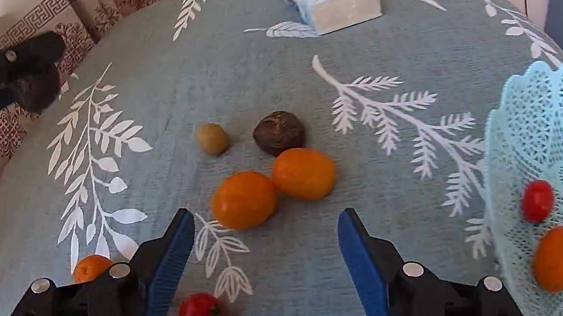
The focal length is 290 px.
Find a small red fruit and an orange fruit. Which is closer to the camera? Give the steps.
Small red fruit: pixel (202, 315), depth: about 14.2 cm
Orange fruit: pixel (244, 199), depth: about 17.7 cm
Depths: 14.2 < 17.7
Closer to the camera: small red fruit
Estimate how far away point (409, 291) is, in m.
0.066
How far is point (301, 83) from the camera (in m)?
0.272
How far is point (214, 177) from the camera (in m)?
0.232
